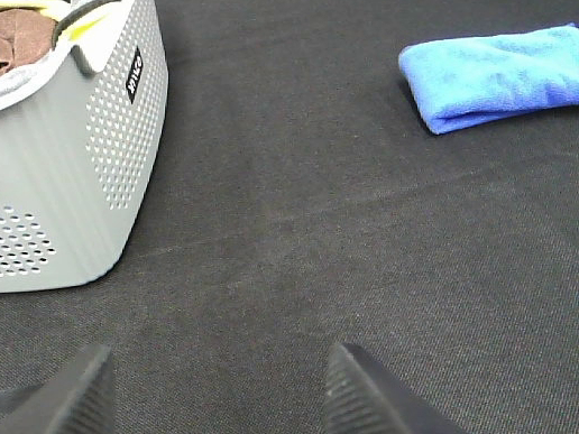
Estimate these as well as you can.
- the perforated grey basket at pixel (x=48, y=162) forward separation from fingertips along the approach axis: 9 inches
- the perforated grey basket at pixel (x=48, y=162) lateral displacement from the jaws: left by 4 inches
